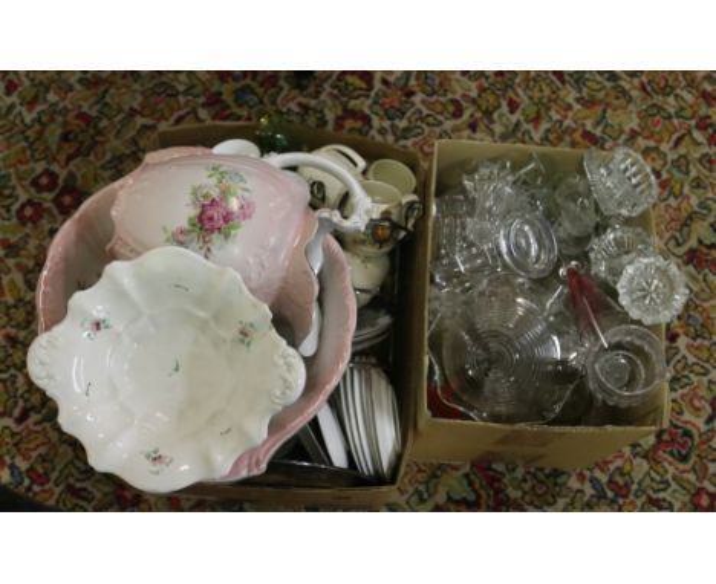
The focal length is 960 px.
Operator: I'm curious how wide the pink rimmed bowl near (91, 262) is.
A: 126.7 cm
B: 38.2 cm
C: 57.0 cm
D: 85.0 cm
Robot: B
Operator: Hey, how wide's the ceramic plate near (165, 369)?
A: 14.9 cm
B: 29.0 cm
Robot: B
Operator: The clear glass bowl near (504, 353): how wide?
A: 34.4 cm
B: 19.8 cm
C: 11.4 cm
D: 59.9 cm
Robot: B
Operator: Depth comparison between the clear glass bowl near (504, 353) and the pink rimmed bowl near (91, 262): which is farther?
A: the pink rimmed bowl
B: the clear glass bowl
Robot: B
